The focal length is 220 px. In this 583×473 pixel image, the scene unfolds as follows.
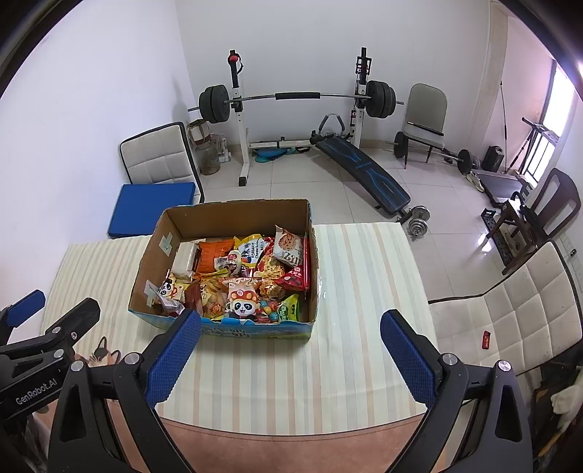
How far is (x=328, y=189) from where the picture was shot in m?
1.707

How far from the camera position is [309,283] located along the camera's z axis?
38.8 cm

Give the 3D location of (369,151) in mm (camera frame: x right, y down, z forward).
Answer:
(806, -952, 2019)

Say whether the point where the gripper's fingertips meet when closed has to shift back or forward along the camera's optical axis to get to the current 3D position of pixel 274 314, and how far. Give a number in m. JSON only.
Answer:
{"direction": "forward", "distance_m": 0.248}

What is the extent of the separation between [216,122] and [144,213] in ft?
3.228

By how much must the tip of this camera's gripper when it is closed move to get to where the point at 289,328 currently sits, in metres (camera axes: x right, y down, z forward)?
(-0.001, 0.086, 0.190)

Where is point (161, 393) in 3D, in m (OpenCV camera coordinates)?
(-0.051, 0.059, 0.064)

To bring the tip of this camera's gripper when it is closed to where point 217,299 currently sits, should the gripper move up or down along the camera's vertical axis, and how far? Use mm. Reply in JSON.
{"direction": "down", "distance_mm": 60}

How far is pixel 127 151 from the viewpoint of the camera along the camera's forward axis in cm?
85.6

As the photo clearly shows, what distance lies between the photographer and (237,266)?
0.432 m

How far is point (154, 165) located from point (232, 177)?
968 mm

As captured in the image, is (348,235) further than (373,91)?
No

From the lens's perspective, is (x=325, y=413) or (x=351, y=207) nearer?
(x=325, y=413)

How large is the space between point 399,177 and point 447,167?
0.816 m

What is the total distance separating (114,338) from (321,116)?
6.877 ft

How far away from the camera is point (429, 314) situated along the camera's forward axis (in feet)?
1.292

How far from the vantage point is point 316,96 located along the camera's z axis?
137.8cm

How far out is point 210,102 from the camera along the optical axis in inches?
50.76

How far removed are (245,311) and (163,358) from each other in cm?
29.0

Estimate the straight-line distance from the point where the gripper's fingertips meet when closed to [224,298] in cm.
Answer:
29.9

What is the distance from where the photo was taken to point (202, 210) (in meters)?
0.463

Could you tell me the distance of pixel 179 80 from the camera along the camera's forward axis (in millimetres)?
1277

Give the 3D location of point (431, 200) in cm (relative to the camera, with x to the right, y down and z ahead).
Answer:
(119.9, -38.9, 159.6)

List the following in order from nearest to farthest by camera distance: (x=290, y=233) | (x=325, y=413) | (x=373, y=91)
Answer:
(x=325, y=413) → (x=290, y=233) → (x=373, y=91)

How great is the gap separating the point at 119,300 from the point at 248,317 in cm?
37.7

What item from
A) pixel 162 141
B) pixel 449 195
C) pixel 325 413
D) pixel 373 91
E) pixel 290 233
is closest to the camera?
pixel 325 413

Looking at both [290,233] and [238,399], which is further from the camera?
[290,233]
